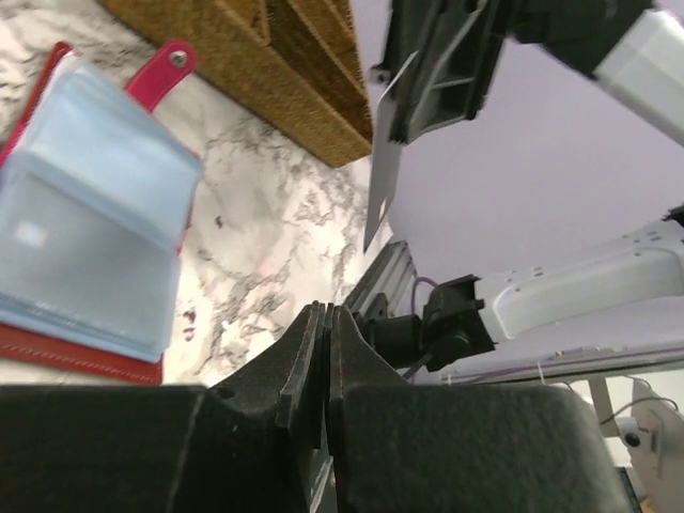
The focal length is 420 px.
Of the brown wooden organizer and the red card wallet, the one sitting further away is the brown wooden organizer.
